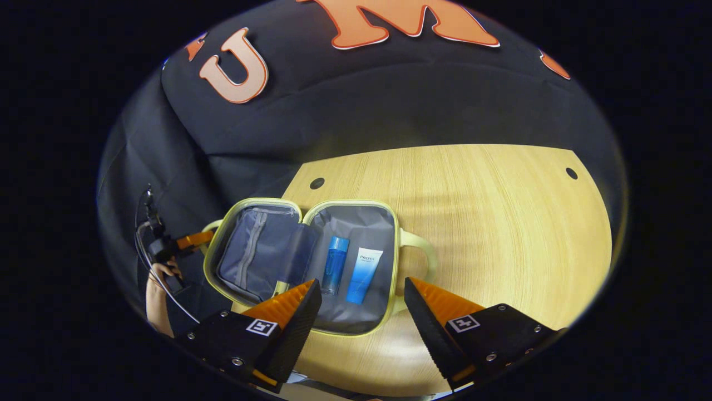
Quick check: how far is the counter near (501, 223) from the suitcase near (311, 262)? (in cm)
approximately 42.8 cm
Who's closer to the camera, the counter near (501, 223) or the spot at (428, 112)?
the counter near (501, 223)
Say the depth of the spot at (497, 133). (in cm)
approximately 35.9 cm
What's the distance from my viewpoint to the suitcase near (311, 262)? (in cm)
approximately 36.1 cm
